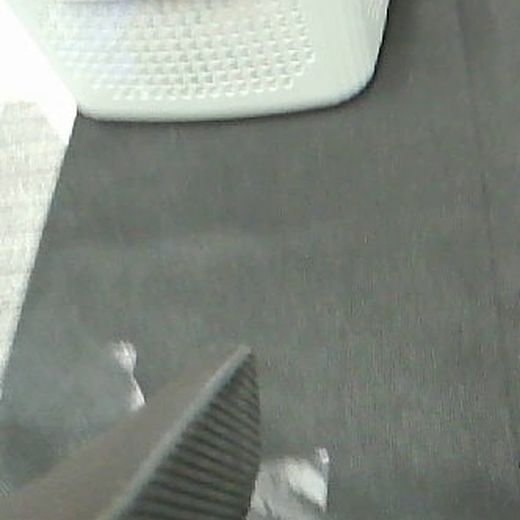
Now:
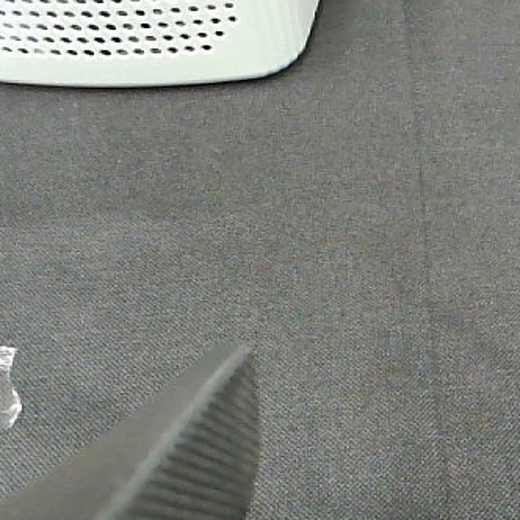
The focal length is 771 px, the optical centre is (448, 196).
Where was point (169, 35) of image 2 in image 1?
[255, 73]
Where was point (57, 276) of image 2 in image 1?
[168, 287]
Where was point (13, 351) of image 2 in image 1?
[134, 355]
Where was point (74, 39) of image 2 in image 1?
[172, 82]
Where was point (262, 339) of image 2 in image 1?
[349, 336]
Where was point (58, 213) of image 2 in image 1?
[166, 232]
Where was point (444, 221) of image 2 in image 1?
[507, 226]
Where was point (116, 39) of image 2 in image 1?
[209, 80]
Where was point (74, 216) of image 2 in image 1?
[179, 234]
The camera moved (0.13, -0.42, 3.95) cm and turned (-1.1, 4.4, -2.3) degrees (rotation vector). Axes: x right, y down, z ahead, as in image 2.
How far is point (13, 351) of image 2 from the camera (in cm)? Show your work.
Match in image 1: (134, 355)
Lens distortion: too large to triangulate
Depth by eye ~ 37.3 cm
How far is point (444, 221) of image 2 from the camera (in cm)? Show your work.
Match in image 1: (507, 226)
Lens distortion: small
With the camera's turn undone = (507, 226) rotated by (1.1, -4.4, 2.3) degrees = (447, 212)
Disparity in y = 212 - 221 = -9 px, too small to triangulate
Depth by eye ~ 43.2 cm
